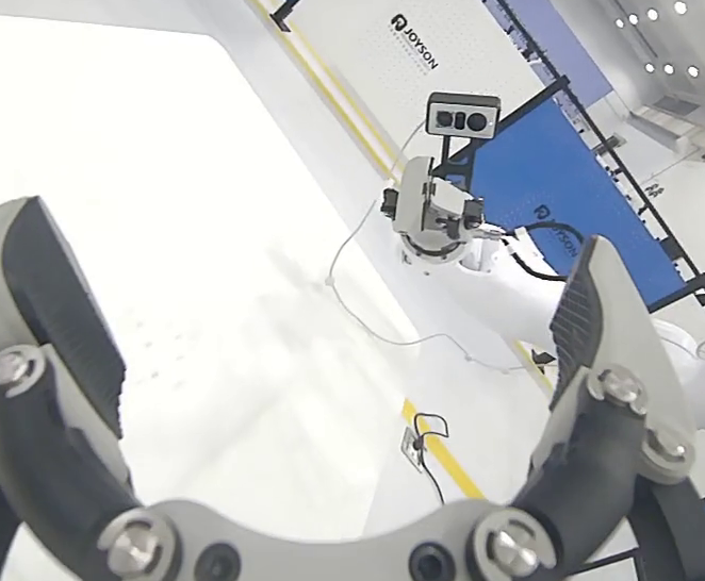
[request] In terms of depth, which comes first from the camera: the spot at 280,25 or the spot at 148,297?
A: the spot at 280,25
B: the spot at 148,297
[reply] B
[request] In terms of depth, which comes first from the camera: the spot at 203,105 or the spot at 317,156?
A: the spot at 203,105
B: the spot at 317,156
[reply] A
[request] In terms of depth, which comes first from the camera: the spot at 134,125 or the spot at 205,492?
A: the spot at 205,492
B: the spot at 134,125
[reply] A
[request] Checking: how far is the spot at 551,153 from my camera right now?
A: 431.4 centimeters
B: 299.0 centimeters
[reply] B
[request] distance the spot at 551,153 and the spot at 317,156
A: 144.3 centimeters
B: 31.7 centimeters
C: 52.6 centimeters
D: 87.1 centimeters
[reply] A
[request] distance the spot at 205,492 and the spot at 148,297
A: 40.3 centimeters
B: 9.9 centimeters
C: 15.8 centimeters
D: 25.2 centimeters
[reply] C
